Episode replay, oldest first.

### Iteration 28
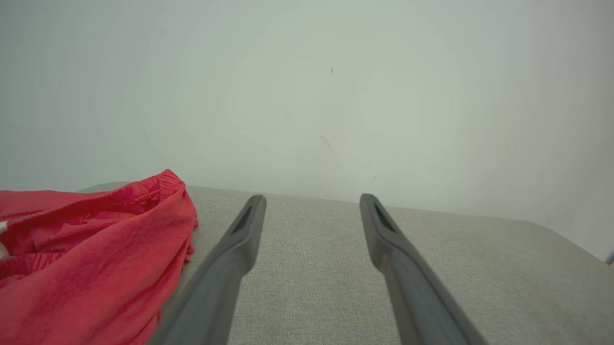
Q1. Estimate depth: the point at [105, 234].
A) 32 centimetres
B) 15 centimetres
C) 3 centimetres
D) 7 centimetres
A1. B


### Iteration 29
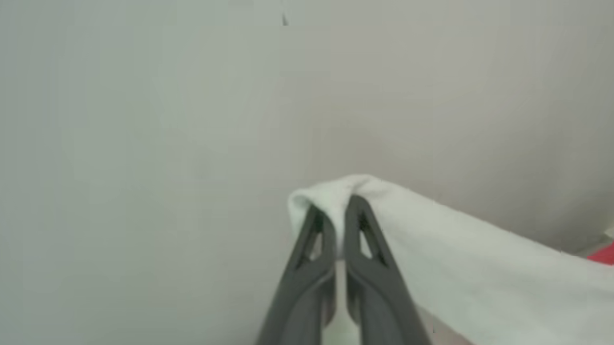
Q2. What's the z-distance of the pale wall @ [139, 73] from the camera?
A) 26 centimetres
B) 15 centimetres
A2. A

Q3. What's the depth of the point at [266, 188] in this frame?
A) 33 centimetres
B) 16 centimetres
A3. A

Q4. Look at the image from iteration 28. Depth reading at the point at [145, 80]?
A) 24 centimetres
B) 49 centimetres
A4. B

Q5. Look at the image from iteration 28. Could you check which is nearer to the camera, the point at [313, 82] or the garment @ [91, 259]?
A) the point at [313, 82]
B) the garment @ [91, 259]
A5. B

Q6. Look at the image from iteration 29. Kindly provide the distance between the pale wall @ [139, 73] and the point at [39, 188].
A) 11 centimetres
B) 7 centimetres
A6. A

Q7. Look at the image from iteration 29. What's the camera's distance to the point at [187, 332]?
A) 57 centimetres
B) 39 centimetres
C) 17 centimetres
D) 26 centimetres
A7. B

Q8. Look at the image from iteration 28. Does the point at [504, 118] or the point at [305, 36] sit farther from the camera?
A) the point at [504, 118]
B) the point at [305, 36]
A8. A

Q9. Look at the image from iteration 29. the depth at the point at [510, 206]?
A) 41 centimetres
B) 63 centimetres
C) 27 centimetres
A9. A

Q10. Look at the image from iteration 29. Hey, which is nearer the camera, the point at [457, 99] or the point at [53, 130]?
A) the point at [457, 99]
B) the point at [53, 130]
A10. B

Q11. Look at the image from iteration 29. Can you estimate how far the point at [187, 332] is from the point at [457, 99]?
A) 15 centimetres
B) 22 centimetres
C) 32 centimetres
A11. C

